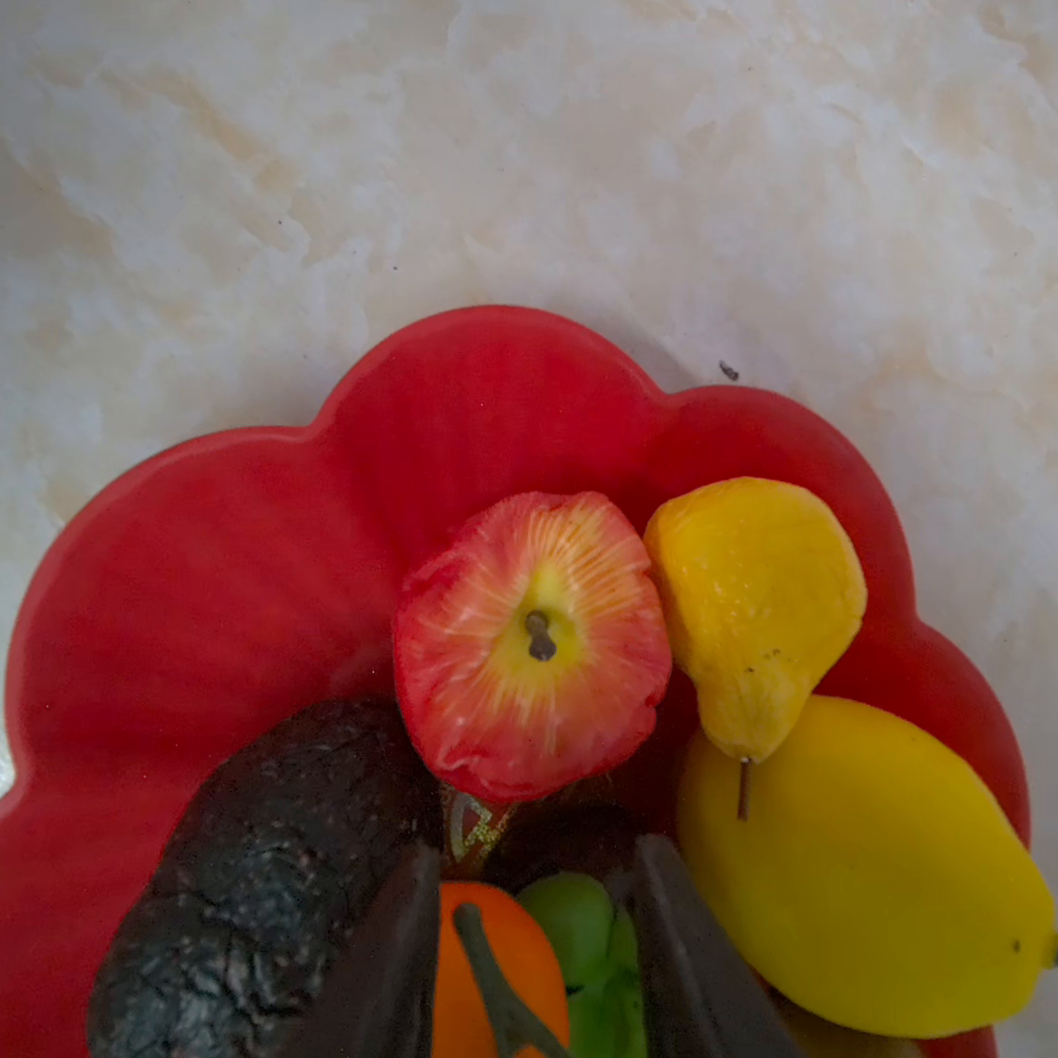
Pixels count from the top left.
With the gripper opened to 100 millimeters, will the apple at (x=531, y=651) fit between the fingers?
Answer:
Yep
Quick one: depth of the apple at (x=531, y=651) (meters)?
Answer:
0.130 meters
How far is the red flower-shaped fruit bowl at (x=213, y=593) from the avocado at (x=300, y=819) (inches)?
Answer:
2.2 inches
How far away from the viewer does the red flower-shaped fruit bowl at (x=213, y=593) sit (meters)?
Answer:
0.151 meters
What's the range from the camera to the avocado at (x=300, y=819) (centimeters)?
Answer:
12.3 centimeters
